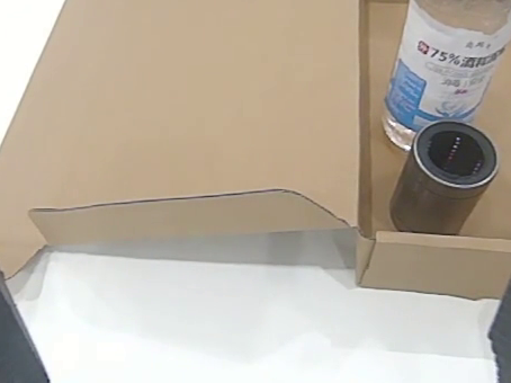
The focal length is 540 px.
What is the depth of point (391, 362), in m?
0.325
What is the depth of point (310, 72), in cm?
36.8
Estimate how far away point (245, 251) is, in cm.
36.6
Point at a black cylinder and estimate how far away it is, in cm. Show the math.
Location: (451, 166)
Edge pixels: (405, 165), (479, 194)
Size in the image = sqrt((479 - 405)^2 + (194 - 165)^2) = 79 px
Physical size: about 4.5 cm
Depth = focal length * physical size / size in the image = 540 * 4.5 / 79 = 30.8 cm
